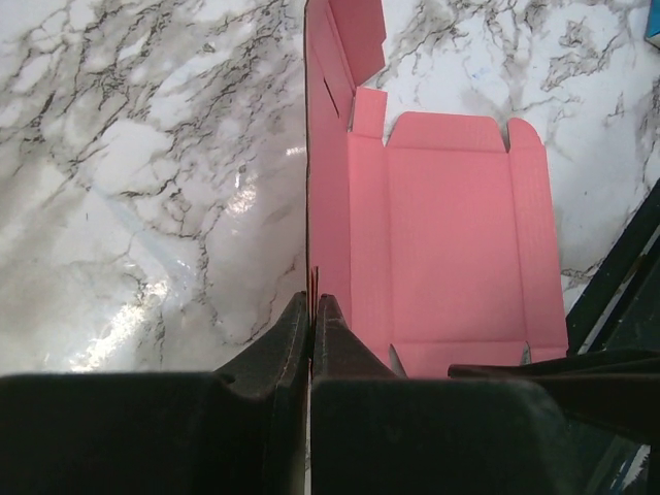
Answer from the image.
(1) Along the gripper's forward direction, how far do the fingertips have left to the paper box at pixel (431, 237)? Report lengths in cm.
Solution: The remaining forward travel before the fingers are even with the paper box at pixel (431, 237) is 8.0 cm.
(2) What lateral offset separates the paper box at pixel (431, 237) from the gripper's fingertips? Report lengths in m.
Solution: In the left-right direction, the paper box at pixel (431, 237) is displaced from the claw by 0.065 m to the right.
